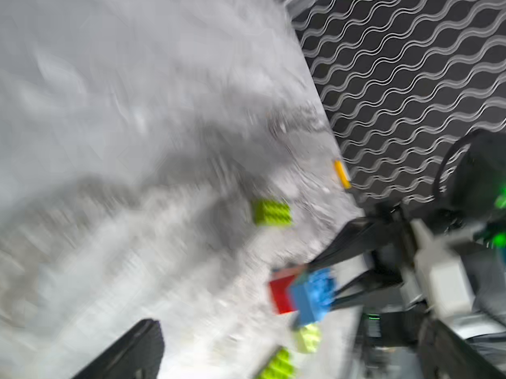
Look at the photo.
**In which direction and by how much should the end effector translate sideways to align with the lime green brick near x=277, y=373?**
It comes to 0.7 inches to the left.

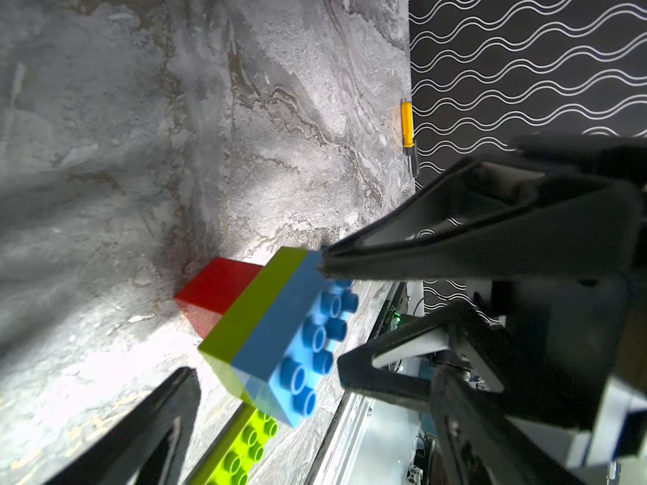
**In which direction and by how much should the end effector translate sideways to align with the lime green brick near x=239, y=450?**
It comes to 1.9 inches to the left.

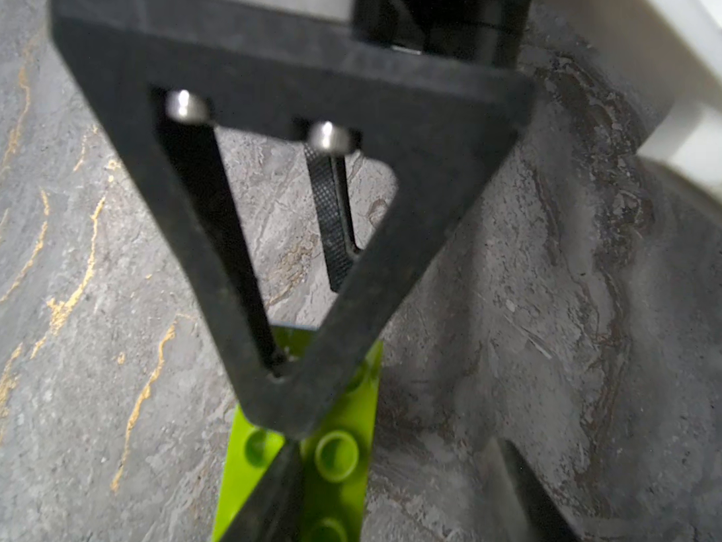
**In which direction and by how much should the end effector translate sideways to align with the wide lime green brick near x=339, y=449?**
It comes to 0.5 inches to the left.

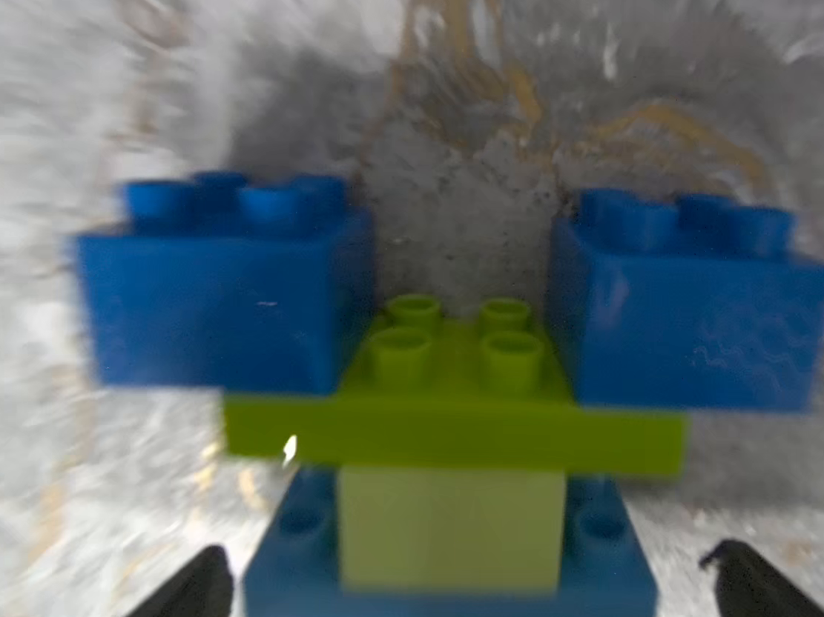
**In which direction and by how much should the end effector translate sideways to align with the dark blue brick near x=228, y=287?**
It comes to 1.3 inches to the left.

